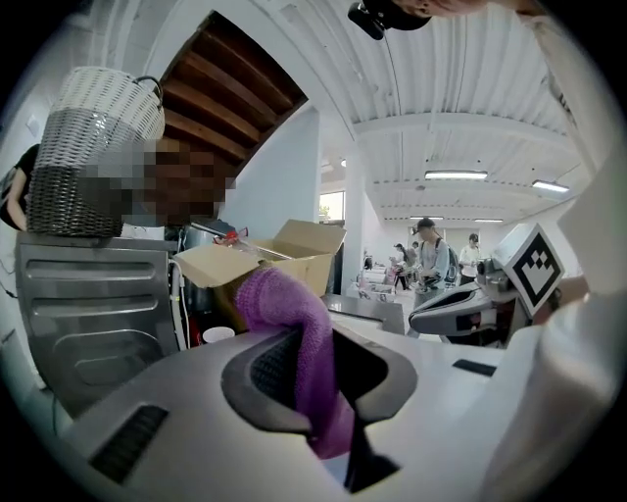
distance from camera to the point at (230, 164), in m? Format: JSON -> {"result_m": 1.57}
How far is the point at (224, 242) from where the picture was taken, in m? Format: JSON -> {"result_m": 0.76}
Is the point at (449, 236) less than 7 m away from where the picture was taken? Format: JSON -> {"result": true}
